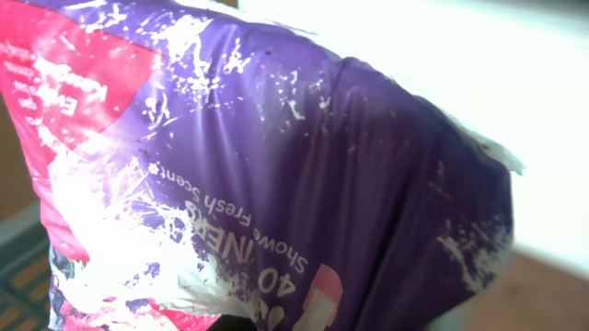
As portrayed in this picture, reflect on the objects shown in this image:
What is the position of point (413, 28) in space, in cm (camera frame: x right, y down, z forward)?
(17.1, -20.1, 43.4)

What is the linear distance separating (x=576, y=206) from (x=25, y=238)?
0.686 metres

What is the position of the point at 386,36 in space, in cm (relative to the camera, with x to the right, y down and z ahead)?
(13.9, -20.0, 45.8)

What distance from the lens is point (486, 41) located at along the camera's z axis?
40.1 centimetres

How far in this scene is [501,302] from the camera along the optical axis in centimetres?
48.0

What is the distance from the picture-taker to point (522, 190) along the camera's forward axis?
1.620 ft

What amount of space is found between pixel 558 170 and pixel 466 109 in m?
0.164

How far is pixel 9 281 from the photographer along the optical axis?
214 millimetres

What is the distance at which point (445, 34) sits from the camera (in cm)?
41.9

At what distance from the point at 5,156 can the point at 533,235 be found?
0.774 metres

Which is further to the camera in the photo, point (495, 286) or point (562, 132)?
point (495, 286)

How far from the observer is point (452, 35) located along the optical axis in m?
0.416

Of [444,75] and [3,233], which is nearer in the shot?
[3,233]

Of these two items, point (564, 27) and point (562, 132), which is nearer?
point (564, 27)

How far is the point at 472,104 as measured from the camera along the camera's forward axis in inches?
17.89

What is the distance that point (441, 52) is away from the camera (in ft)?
1.427

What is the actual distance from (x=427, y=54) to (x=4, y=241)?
0.513m

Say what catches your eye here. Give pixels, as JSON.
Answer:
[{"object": "purple packet", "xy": [304, 165]}, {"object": "purple pack", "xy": [277, 165]}]
